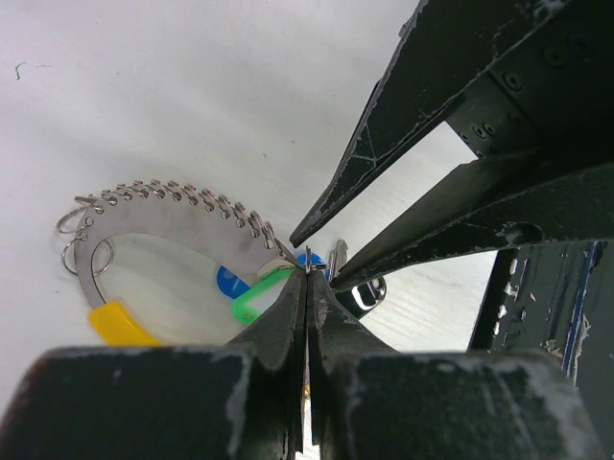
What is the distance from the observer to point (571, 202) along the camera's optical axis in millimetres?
83

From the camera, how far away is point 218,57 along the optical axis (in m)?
0.23

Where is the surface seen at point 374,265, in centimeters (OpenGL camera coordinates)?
(2.2, -1.3, -13.3)

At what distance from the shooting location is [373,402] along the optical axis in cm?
3.0

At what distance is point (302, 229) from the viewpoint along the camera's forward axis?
143 millimetres

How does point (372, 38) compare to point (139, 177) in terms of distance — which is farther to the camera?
point (372, 38)

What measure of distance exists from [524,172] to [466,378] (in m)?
0.08

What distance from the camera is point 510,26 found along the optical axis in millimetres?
67

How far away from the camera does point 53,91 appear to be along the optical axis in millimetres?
198

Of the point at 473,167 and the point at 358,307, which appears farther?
the point at 358,307

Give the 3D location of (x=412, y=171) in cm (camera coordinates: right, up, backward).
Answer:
(6.7, 3.9, -25.3)

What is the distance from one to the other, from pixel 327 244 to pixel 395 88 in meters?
0.14

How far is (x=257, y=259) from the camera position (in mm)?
169

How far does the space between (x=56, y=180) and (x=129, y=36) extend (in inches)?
3.72

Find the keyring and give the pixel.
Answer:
[163, 216]

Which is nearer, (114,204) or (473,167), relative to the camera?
(473,167)

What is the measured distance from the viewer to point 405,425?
2.9cm

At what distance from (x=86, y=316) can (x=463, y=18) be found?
197mm
